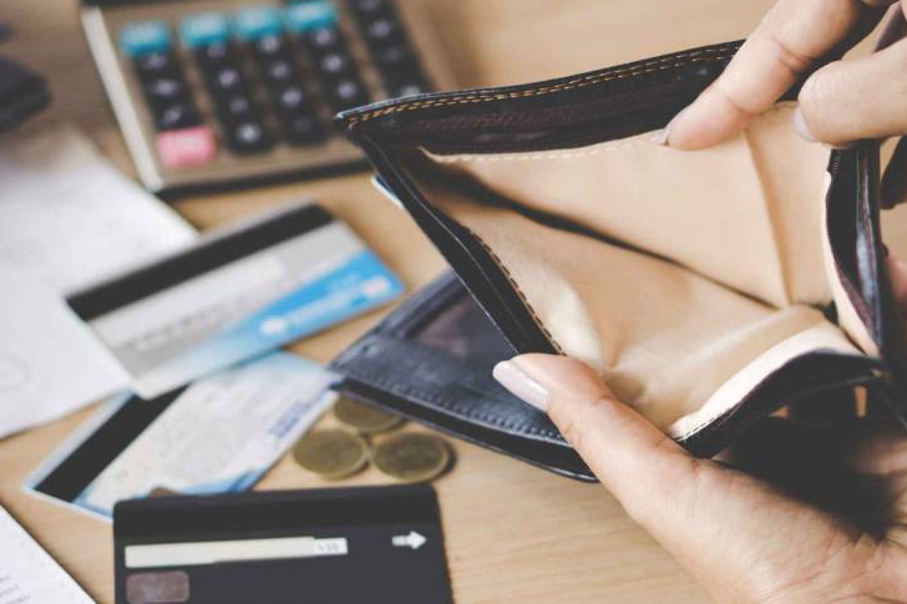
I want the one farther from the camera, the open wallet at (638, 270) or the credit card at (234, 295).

the credit card

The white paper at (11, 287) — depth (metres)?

0.43 metres

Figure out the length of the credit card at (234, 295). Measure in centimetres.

8 centimetres

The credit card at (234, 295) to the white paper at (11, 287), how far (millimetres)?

63 millimetres

